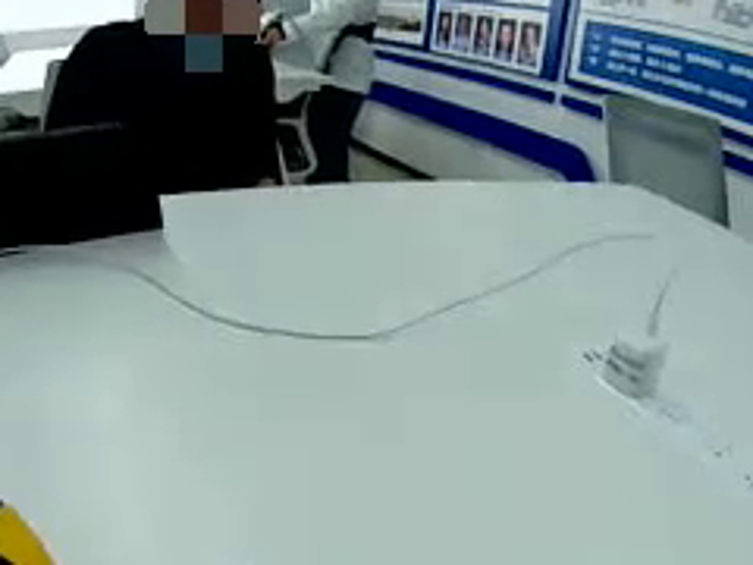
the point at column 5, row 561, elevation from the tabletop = 60 mm
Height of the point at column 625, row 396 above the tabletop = 0 mm
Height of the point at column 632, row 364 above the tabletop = 28 mm
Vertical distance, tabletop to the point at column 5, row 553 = 62 mm
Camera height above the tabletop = 225 mm
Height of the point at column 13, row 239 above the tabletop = 16 mm
